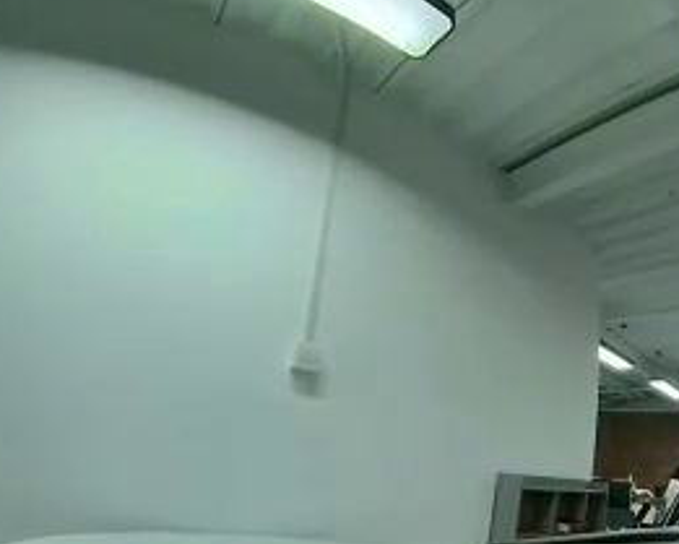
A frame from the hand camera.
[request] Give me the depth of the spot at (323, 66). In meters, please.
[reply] 1.70
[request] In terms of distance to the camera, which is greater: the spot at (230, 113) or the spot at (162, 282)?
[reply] spot at (230, 113)
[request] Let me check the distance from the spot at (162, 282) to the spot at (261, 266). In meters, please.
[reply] 0.31
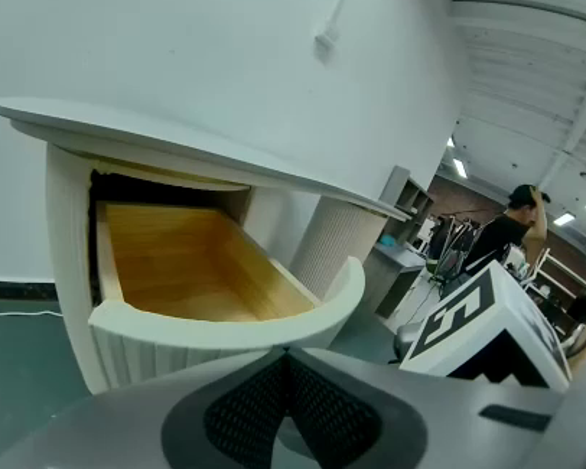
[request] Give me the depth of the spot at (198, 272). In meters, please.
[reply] 0.37
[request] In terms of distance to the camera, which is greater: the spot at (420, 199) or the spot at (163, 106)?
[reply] spot at (420, 199)
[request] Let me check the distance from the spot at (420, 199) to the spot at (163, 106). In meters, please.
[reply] 2.00
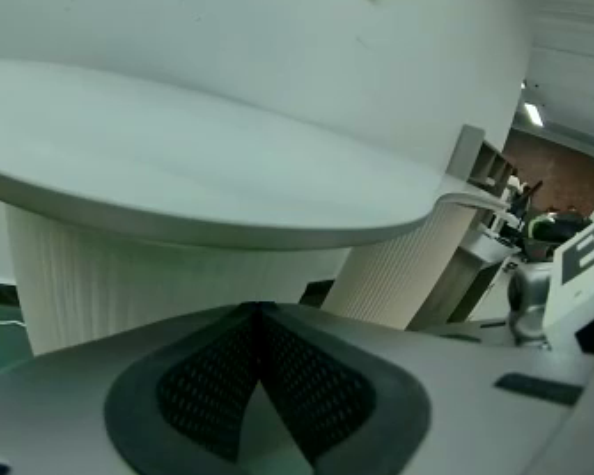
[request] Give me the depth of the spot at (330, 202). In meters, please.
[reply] 0.12
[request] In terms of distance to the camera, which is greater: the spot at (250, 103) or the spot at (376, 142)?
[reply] spot at (376, 142)
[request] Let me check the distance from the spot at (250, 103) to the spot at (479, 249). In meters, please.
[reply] 1.48
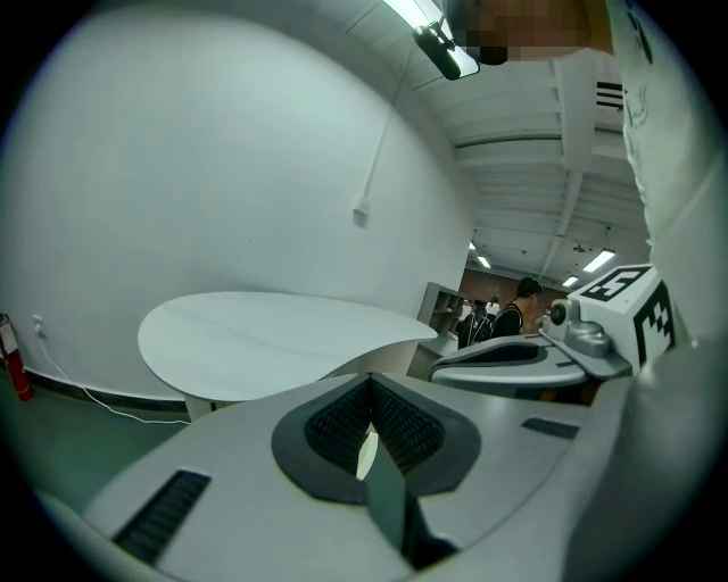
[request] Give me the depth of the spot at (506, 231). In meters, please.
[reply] 2.80
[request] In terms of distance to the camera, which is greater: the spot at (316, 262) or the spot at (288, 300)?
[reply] spot at (316, 262)
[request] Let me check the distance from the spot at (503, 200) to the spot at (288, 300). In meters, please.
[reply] 3.05
